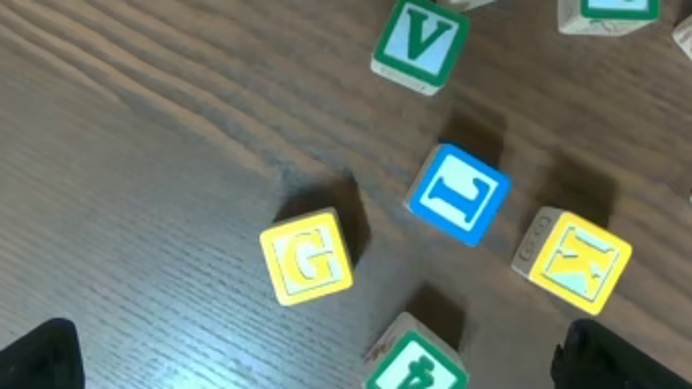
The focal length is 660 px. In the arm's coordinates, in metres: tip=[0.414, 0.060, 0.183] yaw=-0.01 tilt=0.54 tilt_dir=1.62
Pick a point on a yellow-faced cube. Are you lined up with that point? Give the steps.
Yellow-faced cube: pixel (305, 254)
Spot straight below the gripper: (325, 249)
Error right in the picture: about -0.008 m
Error up in the picture: about -0.002 m
Picture right, in the arm's axes = (cos(yaw), sin(yaw)) = (cos(-0.01), sin(-0.01)) = (1.000, -0.010)
Picture up, in the arm's axes = (-sin(yaw), cos(yaw)) = (0.010, 1.000)
Move = error right * picture right + error up * picture up = -0.008 * (1.000, -0.010) + (-0.002) * (0.010, 1.000) = (-0.008, -0.002) m
New position = tip + move = (0.414, 0.060) + (-0.008, -0.002) = (0.406, 0.058) m
Length of the move = sqrt((-0.008)^2 + (-0.002)^2) = 0.008 m
Lined up (within 0.02 m)? 0.008 < 0.02, so yes
